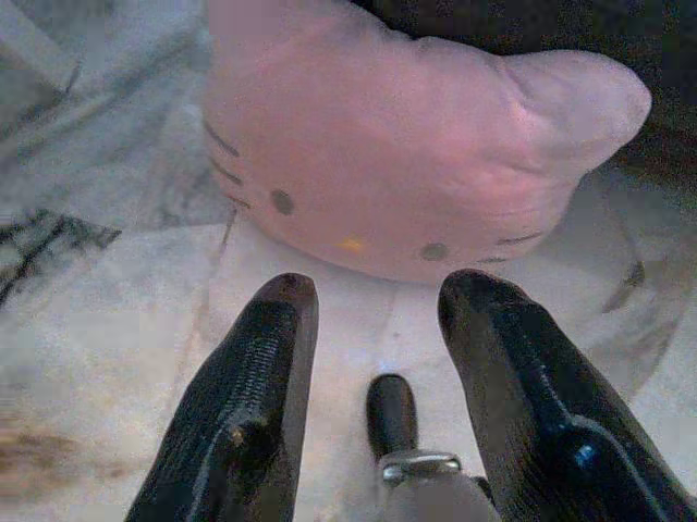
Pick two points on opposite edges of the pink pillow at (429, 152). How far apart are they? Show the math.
Real span ~ 42.3 cm
Edge pixels: (206, 105), (576, 184)
Span in pixels = sqrt((576 - 206)**2 + (184 - 105)**2) = 378 px
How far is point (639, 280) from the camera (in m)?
0.714
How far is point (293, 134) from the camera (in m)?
0.456
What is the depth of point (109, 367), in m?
0.641
